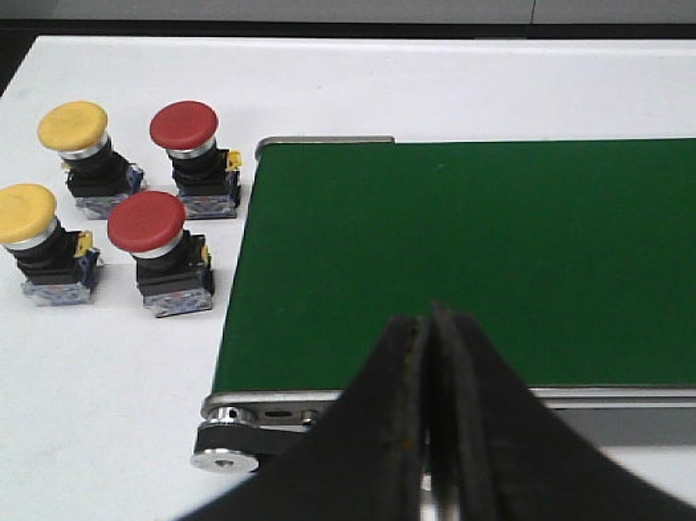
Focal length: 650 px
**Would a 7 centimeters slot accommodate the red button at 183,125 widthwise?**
Yes.

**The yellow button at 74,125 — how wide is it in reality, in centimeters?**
3.7 centimeters.

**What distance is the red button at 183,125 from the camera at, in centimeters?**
37.3 centimeters.

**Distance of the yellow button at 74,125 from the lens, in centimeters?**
37.2 centimeters.

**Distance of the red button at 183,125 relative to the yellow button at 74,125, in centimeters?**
6.1 centimeters.

